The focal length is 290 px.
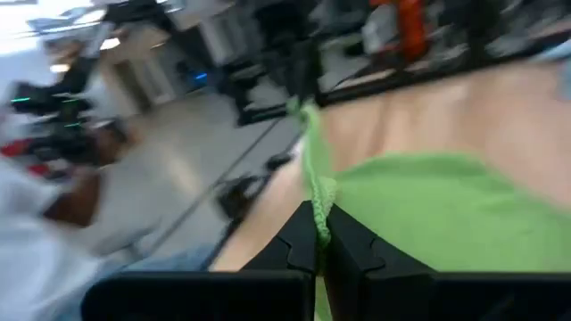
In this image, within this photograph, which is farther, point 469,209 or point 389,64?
point 389,64

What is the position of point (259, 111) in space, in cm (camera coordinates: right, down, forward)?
(-7.9, -14.5, 84.1)

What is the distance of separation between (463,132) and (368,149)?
0.14 m

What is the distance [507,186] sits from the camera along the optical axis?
0.30 meters

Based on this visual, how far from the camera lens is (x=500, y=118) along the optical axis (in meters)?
0.41

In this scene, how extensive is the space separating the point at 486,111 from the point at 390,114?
16.1 centimetres

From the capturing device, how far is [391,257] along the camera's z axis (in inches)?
2.52

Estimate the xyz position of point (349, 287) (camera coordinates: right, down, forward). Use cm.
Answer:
(1.5, 3.0, 6.8)

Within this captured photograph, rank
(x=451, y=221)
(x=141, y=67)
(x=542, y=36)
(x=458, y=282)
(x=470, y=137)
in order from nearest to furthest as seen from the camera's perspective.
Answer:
(x=458, y=282)
(x=451, y=221)
(x=470, y=137)
(x=542, y=36)
(x=141, y=67)

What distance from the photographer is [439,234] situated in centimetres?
27.6

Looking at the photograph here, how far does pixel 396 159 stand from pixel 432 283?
0.39 m

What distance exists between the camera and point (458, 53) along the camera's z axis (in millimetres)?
607

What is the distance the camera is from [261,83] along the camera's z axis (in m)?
0.37

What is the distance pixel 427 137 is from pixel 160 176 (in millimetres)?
2982

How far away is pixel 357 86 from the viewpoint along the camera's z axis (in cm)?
73.3

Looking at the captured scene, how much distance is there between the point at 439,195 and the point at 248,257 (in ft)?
0.76

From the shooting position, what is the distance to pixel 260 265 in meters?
0.06

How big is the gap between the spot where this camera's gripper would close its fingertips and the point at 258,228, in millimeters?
300

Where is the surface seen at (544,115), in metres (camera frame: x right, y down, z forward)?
(0.339, -0.061, 0.377)

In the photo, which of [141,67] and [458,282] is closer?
[458,282]

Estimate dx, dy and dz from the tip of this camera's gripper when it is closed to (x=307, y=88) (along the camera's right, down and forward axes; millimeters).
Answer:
(14, -103, 227)

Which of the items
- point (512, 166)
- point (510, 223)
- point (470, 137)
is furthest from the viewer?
point (470, 137)

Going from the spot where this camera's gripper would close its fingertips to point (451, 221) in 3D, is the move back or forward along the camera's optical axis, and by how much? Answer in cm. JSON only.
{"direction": "forward", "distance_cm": 17.5}

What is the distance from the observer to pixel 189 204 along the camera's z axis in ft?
7.43

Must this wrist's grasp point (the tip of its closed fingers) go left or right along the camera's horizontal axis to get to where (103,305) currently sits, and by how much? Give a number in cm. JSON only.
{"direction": "left", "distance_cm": 3.4}

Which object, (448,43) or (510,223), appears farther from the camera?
(448,43)

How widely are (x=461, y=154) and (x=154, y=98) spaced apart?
15.649ft
